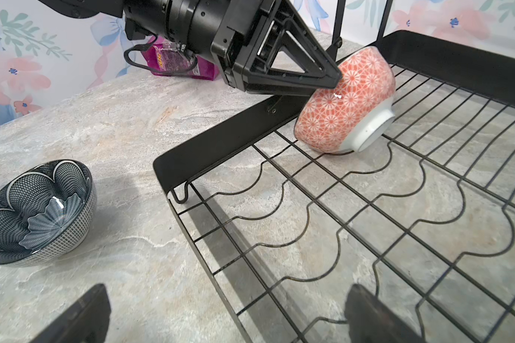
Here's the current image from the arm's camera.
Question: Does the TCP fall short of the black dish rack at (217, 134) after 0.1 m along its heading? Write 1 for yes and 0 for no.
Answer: 1

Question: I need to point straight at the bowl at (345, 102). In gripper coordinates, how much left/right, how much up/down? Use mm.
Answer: right: 108 mm, then up: 24 mm

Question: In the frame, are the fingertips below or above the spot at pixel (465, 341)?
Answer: above

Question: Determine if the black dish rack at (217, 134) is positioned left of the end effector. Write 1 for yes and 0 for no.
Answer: 1

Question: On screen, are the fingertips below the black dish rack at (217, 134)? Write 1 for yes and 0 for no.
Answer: 1

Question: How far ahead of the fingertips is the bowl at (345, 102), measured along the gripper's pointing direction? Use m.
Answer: 0.172 m

